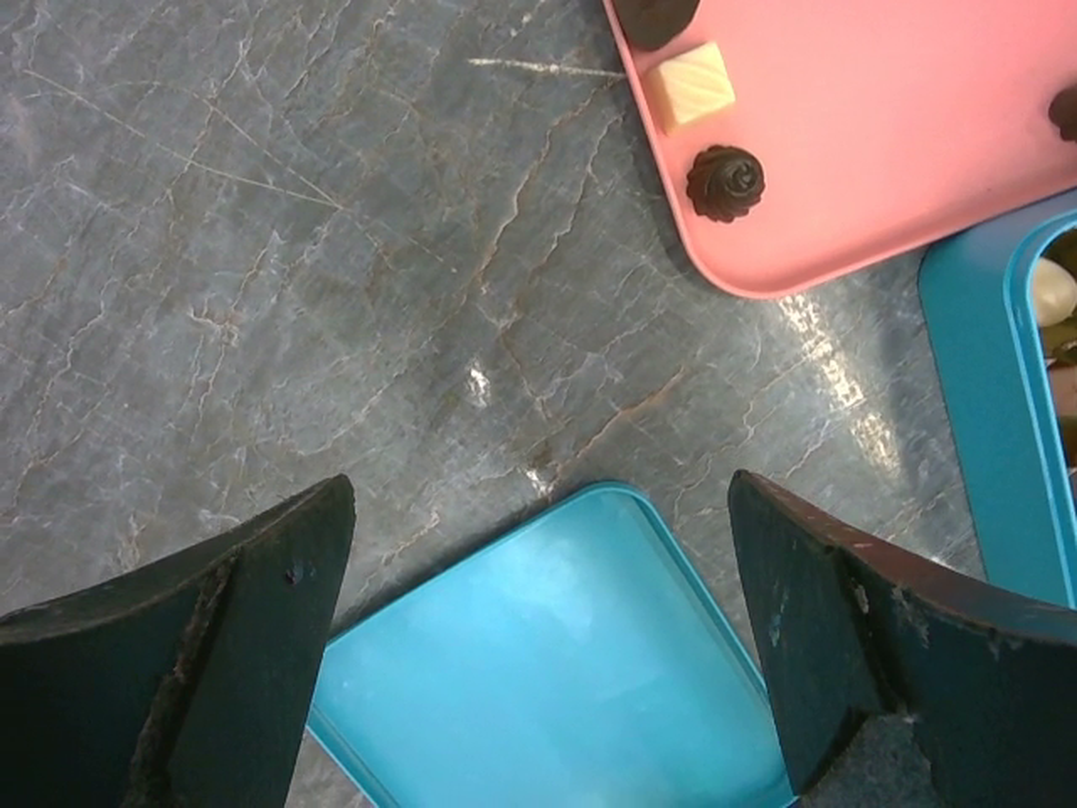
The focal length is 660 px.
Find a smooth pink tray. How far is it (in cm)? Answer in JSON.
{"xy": [892, 118], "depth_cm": 25.7}
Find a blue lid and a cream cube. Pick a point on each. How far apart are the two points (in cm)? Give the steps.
Blue lid: pixel (566, 669), depth ≈ 30.3 cm
Cream cube: pixel (690, 88), depth ≈ 24.0 cm
Offset in the image plane ≈ 24.1 cm
Depth offset = 30.3 - 24.0 = 6.3 cm
Total distance = sqrt(offset in the image plane^2 + depth offset^2) = sqrt(24.1^2 + 6.3^2) = 24.9 cm
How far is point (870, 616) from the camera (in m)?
0.085
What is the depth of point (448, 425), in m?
0.281
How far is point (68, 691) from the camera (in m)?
0.060
